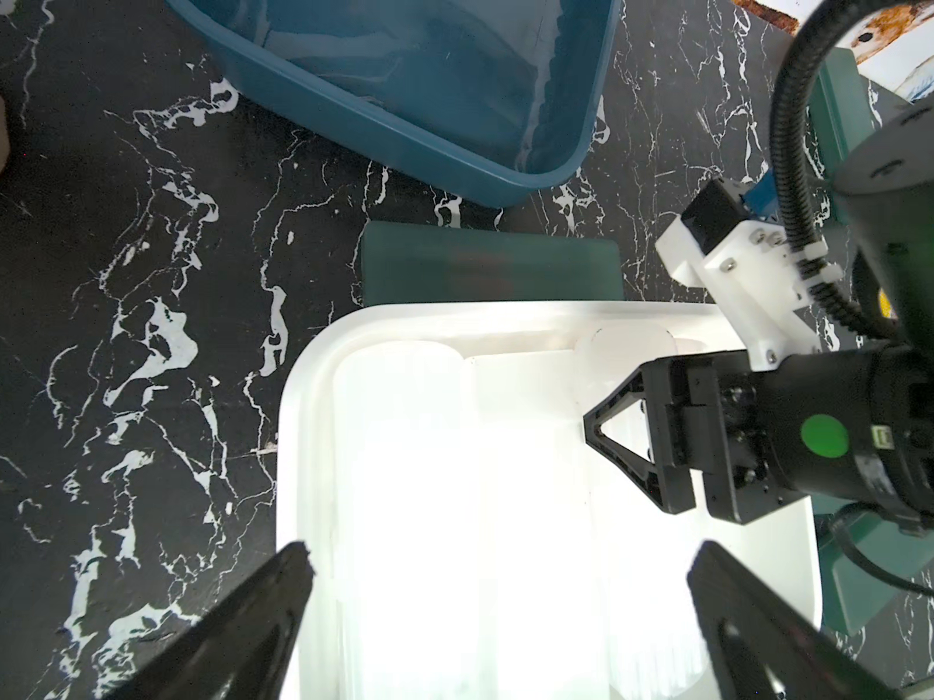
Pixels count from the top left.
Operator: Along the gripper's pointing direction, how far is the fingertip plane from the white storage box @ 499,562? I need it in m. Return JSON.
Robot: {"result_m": 0.106}
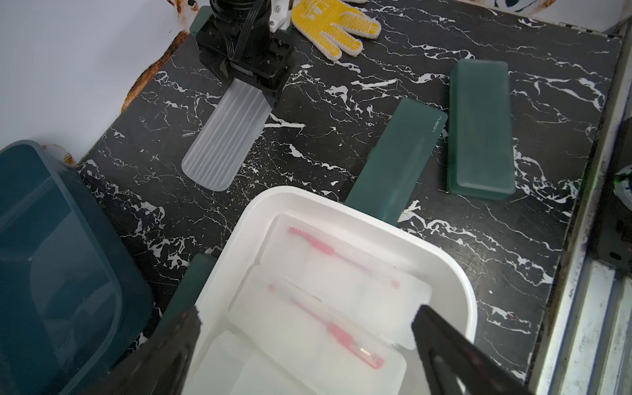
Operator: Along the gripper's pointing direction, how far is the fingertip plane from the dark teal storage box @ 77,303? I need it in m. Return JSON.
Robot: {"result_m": 0.156}
